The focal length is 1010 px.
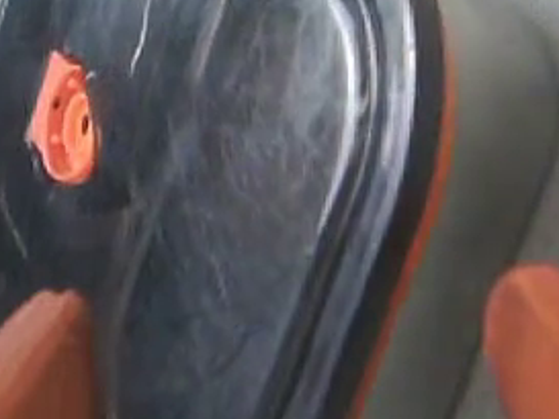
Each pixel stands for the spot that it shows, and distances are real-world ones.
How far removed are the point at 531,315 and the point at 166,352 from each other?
0.10 meters

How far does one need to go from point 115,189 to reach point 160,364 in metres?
0.05

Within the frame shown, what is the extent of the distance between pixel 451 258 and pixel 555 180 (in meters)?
0.03

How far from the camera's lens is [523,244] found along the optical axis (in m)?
0.22

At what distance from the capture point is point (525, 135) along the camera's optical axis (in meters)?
0.21

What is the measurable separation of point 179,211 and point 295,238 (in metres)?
0.04

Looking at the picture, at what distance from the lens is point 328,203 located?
0.16 m

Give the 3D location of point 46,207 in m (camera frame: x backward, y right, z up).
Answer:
(-0.263, -0.060, 0.001)

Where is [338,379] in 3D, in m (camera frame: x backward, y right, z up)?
(-0.155, 0.009, -0.025)

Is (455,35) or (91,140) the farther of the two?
(91,140)

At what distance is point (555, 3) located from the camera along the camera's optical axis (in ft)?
0.72

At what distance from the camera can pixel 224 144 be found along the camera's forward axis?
0.628 feet

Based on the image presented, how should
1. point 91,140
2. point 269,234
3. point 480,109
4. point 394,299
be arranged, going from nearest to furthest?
point 394,299 < point 269,234 < point 480,109 < point 91,140

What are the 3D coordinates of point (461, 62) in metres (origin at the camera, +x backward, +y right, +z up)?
(-0.193, 0.035, 0.028)

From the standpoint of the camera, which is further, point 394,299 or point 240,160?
point 240,160

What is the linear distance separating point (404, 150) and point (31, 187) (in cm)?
15.5

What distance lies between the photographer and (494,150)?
0.20 m

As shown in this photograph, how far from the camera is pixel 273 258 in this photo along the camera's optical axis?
0.566 feet

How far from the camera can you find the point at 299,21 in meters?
0.17

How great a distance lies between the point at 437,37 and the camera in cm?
15.0

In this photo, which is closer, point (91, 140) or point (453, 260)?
point (453, 260)

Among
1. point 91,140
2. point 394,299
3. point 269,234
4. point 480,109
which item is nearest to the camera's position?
point 394,299
